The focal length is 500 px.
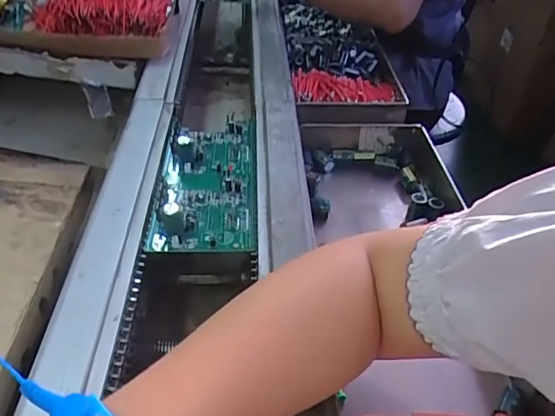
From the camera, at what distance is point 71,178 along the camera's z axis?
534 millimetres

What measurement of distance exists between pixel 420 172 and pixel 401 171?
22 millimetres

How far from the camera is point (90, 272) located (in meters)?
0.40

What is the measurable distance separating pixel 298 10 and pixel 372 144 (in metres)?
0.39

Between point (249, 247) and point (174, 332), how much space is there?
0.481 feet

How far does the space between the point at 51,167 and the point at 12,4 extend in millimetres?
330

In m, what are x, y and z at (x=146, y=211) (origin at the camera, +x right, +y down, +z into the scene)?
(-0.121, 0.003, 0.461)

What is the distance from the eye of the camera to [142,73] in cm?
69.6

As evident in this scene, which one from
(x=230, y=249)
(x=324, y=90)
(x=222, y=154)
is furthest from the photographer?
(x=324, y=90)

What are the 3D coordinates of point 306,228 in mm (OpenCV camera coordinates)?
(26, 18, 448)

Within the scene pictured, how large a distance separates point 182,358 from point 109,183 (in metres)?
0.26

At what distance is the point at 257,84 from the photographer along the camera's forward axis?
0.65 m

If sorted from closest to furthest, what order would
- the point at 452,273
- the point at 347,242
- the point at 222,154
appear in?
the point at 452,273 → the point at 347,242 → the point at 222,154

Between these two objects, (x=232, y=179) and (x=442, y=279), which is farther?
(x=232, y=179)

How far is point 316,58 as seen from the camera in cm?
77.4

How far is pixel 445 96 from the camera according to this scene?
1112 mm

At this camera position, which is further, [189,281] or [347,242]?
[189,281]

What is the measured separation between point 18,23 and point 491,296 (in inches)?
30.09

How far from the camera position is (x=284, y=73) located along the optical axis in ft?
2.29

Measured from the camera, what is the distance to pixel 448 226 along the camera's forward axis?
288 mm

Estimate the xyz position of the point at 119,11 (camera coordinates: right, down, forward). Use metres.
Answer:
(-0.236, -0.292, 0.747)

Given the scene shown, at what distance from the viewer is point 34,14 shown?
76.7 cm

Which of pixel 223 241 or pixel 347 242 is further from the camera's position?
pixel 223 241
